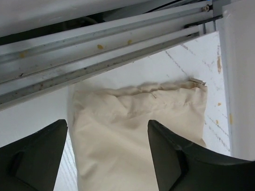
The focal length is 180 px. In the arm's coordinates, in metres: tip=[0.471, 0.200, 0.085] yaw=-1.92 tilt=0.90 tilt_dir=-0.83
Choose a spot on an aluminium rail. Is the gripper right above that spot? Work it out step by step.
Aluminium rail: pixel (83, 54)
Going straight down, the gripper lands at: (80, 112)
Offset right in the image ≈ 0.021 m
Offset up in the image ≈ 0.071 m
Image right, in the arm's axes = (cos(yaw), sin(yaw)) = (cos(-1.92), sin(-1.92)) = (-0.342, -0.940)
Image up, in the arm's axes = (-sin(yaw), cos(yaw)) = (0.940, -0.342)
Move = offset right × image right + offset up × image up = 0.021 × (-0.342, -0.940) + 0.071 × (0.940, -0.342) = (0.060, -0.044) m
Goal = tip + move = (0.471, 0.200) + (0.060, -0.044) = (0.531, 0.156) m
Distance to move = √(0.060² + (-0.044)²) = 0.074 m
Lined up (within 0.02 m)? 0.074 ≥ 0.02, so no
